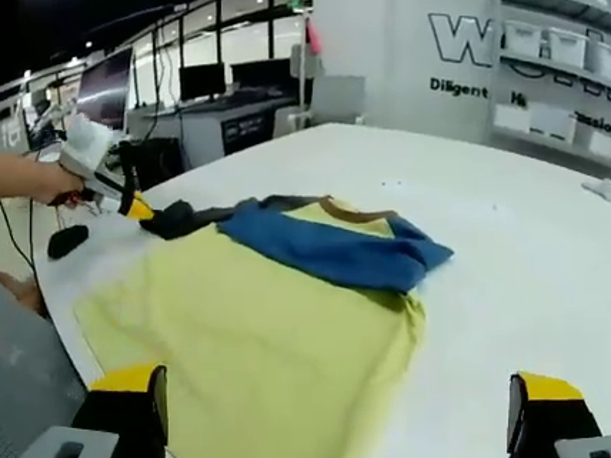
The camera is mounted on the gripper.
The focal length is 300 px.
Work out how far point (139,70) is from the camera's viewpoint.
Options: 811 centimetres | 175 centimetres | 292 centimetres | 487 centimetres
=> 487 centimetres
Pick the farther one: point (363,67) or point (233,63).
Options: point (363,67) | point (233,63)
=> point (233,63)
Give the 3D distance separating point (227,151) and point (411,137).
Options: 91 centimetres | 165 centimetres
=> 165 centimetres
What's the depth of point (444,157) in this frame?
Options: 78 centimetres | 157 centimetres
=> 78 centimetres
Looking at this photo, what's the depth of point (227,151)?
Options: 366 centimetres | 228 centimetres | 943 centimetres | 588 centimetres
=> 228 centimetres
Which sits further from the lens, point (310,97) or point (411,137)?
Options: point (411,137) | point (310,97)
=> point (310,97)
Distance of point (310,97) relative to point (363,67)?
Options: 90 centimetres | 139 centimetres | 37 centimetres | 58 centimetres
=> 58 centimetres
